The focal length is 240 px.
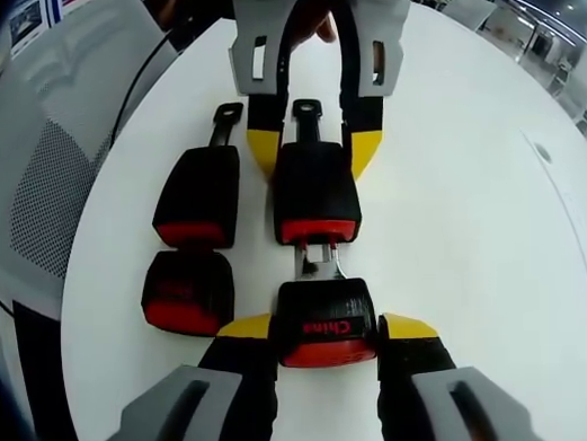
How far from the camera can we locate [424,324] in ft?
0.284

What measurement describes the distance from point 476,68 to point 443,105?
0.254 metres

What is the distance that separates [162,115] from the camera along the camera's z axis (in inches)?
9.08

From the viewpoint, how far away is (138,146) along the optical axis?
206 mm

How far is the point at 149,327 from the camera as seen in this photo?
12.3 centimetres

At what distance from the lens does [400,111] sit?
0.219 m

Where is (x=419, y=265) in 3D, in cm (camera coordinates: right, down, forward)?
(8.7, 3.2, 14.8)

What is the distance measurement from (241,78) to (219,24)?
50.6cm

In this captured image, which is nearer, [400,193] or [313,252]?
[313,252]

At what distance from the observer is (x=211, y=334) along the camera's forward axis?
11.1cm

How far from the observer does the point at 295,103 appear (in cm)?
20.5

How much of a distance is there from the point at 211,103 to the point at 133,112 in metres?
0.121

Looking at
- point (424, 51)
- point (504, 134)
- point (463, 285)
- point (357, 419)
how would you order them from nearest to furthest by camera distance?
point (357, 419) → point (463, 285) → point (504, 134) → point (424, 51)

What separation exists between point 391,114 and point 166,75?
1.092ft

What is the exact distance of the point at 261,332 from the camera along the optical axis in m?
0.091

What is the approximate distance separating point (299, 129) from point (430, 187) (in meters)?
0.122

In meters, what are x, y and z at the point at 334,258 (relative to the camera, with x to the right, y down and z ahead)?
(0.024, 0.023, 0.139)

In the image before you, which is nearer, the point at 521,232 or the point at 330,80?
the point at 521,232

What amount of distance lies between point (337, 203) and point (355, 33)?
9.9 centimetres

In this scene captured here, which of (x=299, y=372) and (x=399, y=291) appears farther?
(x=399, y=291)

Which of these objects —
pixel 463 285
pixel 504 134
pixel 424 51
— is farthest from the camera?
pixel 424 51

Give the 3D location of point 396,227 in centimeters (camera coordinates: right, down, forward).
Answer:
(7.4, 0.5, 16.2)

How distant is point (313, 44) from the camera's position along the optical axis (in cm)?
30.9
